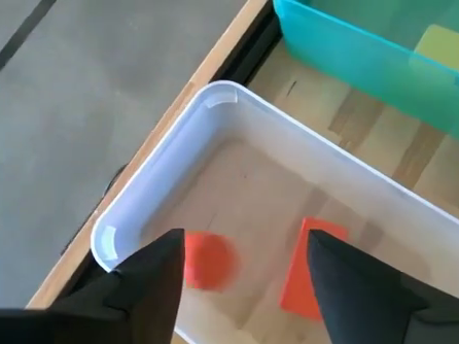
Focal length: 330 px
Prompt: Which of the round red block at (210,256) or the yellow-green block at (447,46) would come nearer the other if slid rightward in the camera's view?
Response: the round red block

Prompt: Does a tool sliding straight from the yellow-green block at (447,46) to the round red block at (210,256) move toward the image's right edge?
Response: no

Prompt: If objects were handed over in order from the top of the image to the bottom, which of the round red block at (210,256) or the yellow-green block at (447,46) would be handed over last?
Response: the round red block

